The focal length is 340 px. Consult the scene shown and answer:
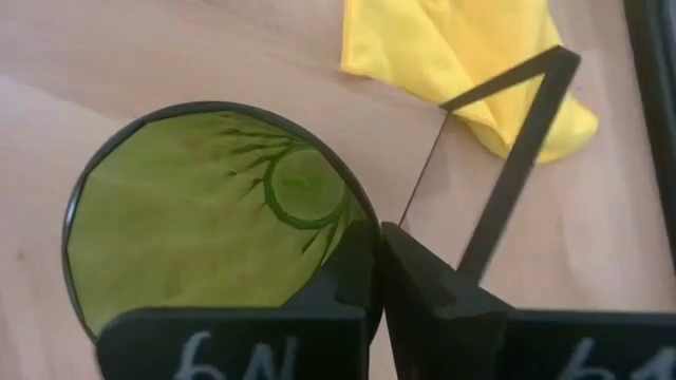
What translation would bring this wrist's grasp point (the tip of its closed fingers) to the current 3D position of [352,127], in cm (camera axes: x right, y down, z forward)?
(0.2, -7.0, 17.3)

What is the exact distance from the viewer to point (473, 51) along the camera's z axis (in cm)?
29.3

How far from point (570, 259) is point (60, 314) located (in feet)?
1.552

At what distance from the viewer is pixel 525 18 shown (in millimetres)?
290

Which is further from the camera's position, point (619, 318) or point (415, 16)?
point (415, 16)

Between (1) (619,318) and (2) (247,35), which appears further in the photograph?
(2) (247,35)

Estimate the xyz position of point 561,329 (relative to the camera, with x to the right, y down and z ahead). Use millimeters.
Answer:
(24, 15, 36)

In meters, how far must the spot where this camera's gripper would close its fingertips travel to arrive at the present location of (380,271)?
0.027

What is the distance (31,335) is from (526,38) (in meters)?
0.499

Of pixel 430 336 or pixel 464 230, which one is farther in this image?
pixel 464 230

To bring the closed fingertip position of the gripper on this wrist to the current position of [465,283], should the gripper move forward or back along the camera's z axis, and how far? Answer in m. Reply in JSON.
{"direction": "back", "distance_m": 0.039}

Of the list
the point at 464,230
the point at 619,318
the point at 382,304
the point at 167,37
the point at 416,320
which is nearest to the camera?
the point at 619,318

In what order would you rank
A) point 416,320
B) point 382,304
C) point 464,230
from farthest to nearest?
point 464,230 → point 382,304 → point 416,320

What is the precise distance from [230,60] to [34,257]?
0.790 ft

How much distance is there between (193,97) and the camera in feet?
0.892

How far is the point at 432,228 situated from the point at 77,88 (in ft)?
1.030

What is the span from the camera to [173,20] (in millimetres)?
270

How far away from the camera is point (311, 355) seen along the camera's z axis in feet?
0.120

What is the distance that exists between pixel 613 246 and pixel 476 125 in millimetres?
191

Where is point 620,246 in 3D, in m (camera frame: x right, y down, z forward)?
(0.280, 0.055, 0.338)

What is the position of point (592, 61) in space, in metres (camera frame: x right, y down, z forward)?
(0.250, -0.126, 0.334)

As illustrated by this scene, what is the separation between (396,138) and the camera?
0.285m

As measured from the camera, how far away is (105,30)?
10.51 inches

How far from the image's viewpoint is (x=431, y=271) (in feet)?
0.248

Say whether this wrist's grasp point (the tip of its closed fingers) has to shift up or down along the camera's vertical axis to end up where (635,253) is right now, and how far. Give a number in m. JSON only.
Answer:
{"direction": "down", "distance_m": 0.044}

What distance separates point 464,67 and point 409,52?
52 mm

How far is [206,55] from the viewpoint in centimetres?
27.2
